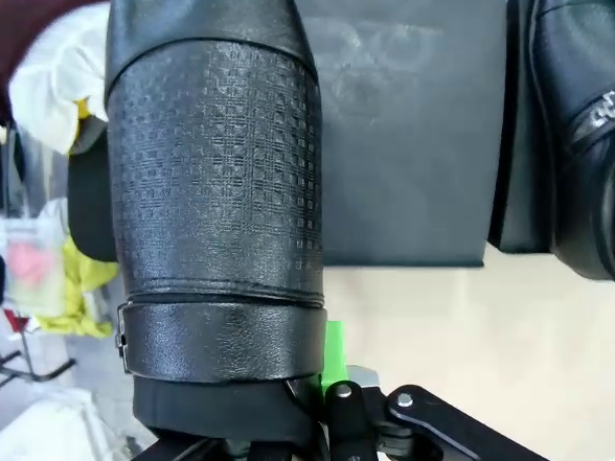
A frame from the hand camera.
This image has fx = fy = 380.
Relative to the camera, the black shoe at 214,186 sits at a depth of 8.8 centimeters.
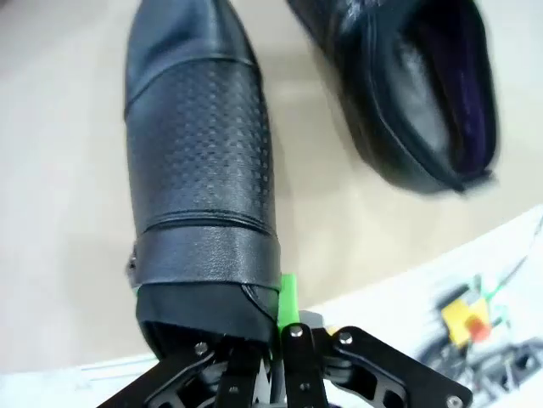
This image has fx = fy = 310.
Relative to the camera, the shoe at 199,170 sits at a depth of 12.1 centimeters.
